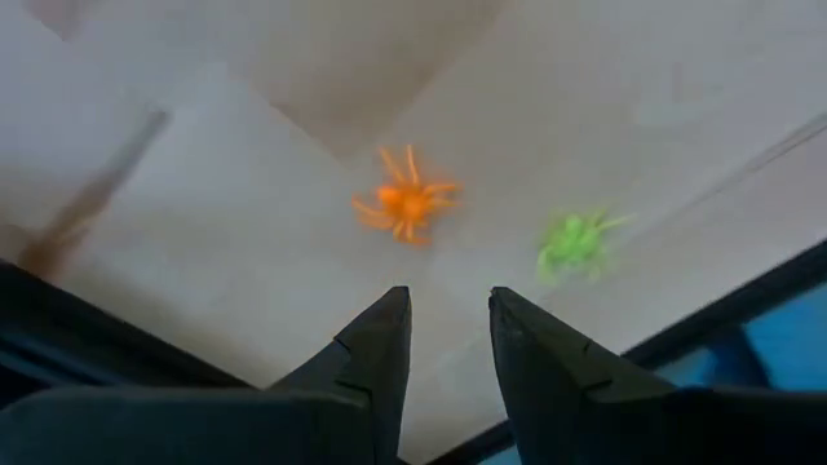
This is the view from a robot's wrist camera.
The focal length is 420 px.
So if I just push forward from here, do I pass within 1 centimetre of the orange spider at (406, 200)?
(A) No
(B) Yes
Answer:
(A)
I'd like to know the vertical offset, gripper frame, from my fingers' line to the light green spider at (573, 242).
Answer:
up by 0.3 centimetres
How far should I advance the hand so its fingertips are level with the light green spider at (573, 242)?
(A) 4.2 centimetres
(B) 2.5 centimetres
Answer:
(A)
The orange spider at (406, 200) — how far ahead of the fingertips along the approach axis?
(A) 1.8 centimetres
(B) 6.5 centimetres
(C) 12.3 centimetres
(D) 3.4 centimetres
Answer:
(D)
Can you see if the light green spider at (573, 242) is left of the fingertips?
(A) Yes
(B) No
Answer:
(B)
